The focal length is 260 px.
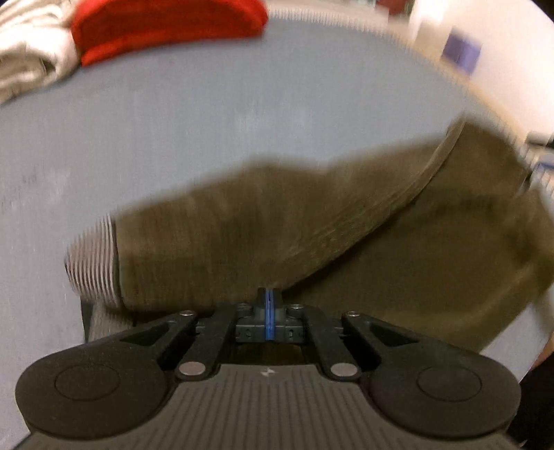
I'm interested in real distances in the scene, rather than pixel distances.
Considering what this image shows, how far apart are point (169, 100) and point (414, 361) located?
0.49 metres

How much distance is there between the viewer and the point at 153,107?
38.7 cm

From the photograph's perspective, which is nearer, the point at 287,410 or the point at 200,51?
the point at 287,410

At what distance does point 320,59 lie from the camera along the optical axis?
1.938ft

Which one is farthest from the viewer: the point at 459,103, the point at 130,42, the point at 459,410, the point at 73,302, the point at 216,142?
the point at 459,103

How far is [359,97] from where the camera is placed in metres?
0.47

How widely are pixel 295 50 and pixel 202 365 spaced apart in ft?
2.62

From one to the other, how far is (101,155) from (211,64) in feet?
1.19

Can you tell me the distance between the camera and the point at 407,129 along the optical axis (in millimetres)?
428

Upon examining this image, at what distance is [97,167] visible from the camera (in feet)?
0.98

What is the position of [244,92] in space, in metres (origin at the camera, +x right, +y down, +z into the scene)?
(-0.047, -0.261, 0.431)

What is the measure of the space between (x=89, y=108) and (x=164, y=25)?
343 millimetres

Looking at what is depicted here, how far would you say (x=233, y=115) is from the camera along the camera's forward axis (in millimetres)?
382

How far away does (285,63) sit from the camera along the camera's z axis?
0.54 metres

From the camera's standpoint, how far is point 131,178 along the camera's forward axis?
0.960 ft

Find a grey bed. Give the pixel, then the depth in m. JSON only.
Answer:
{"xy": [208, 121], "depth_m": 0.368}

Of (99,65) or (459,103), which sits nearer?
(99,65)

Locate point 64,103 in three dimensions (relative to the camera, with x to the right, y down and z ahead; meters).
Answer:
(-0.482, -0.305, 0.408)
